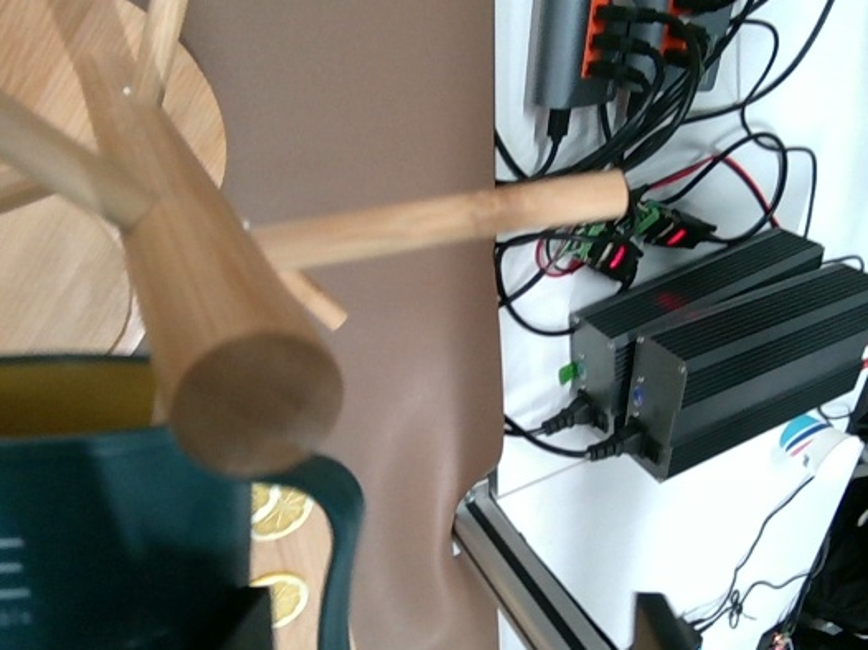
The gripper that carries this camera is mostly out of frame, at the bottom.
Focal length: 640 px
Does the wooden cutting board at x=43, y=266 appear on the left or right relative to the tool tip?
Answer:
left
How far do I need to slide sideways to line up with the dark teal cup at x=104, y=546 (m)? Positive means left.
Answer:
+0.056
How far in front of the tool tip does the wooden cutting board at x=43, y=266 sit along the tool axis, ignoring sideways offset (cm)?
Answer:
15.6
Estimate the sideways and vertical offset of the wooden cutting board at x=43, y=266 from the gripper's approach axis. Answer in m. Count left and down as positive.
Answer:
[+0.210, -0.109]
